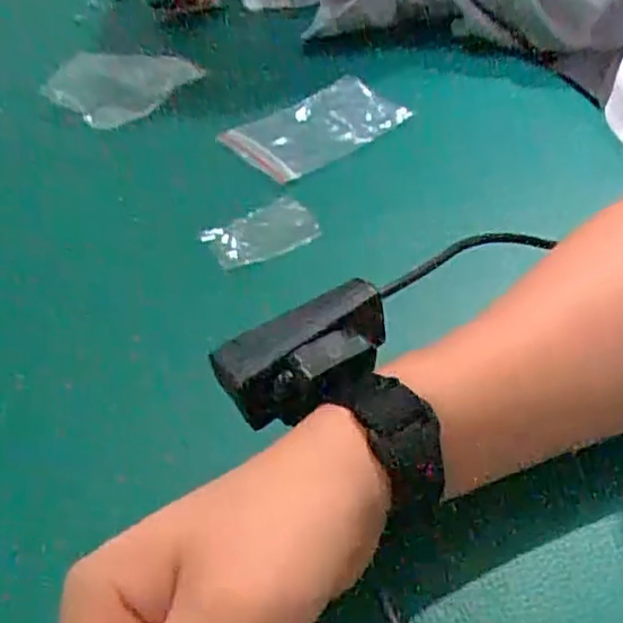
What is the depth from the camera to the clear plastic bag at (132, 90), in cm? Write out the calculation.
Edges: (54, 71), (202, 77)
Actual size across the line of sight ~ 10.5 cm
Size in the image = sqrt((202 - 54)**2 + (77 - 71)**2) = 148 px
Focal length ~ 710 px
Distance = focal length * actual size / size in the image = 710 * 10.5 / 148 = 50.4 cm
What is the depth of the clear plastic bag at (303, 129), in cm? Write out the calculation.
Edges: (217, 139), (412, 112)
Actual size across the line of sight ~ 13.5 cm
Size in the image = sqrt((412 - 217)**2 + (139 - 112)**2) = 197 px
Distance = focal length * actual size / size in the image = 710 * 13.5 / 197 = 48.7 cm
